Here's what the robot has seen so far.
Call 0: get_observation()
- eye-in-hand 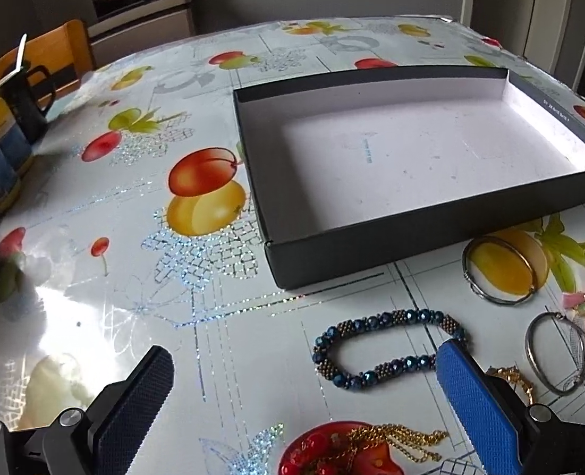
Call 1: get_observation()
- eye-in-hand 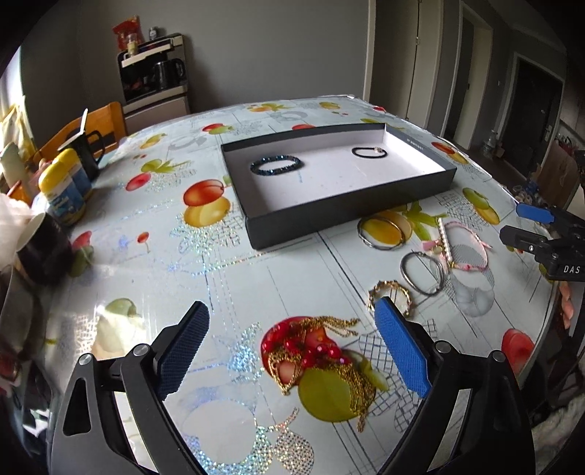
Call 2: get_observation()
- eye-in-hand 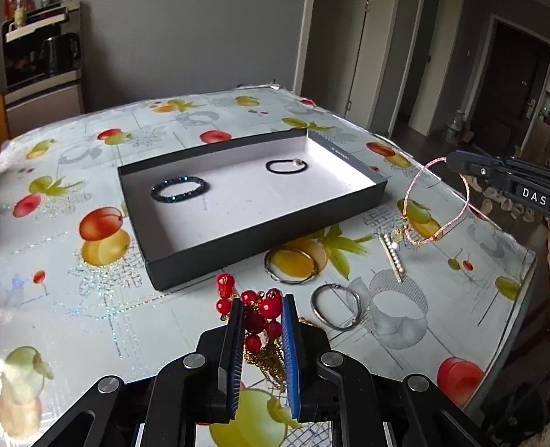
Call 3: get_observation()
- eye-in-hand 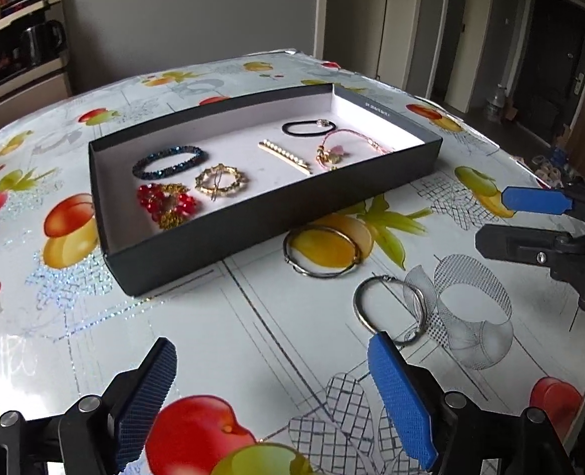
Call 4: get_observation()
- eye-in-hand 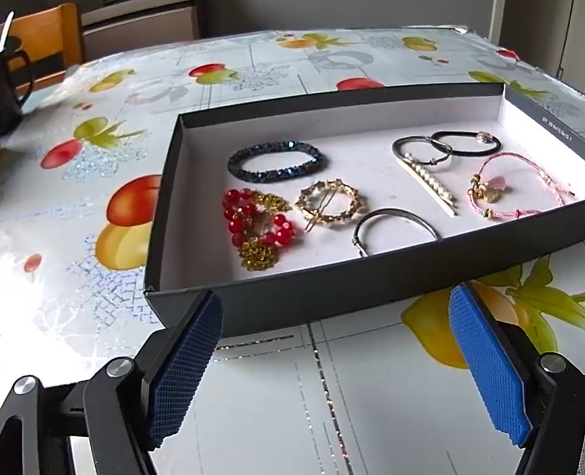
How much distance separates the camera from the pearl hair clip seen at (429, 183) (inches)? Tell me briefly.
9 inches or so.
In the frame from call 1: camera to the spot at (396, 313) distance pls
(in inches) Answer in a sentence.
It's 4 inches away.
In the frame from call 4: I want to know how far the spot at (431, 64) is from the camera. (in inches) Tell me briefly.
17 inches.
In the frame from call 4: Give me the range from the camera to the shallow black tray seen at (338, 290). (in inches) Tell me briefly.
Estimated at 6 inches.
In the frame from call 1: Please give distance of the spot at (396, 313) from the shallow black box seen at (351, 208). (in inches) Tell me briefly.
~6 inches
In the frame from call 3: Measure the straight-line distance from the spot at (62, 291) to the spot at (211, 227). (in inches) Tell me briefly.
Roughly 5 inches in a straight line.
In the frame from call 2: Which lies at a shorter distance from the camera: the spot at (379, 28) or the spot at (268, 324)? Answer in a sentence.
The spot at (268, 324) is nearer the lens.
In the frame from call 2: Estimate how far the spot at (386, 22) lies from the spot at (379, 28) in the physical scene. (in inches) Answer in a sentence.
The distance is about 3 inches.
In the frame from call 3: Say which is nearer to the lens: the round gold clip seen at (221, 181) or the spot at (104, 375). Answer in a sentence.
The spot at (104, 375) is nearer.
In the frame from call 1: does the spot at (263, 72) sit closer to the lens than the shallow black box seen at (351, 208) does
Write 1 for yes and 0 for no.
0
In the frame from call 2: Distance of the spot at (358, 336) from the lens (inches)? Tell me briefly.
Depth: 9 inches.
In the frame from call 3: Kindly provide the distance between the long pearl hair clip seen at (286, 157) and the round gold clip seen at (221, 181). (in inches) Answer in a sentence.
It's about 3 inches.
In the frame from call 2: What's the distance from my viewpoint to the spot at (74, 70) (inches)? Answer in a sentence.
It's roughly 30 inches from the lens.
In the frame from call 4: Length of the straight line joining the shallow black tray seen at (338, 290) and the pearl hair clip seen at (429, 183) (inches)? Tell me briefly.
About 5 inches.
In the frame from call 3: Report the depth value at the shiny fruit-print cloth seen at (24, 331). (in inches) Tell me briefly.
6 inches, roughly.
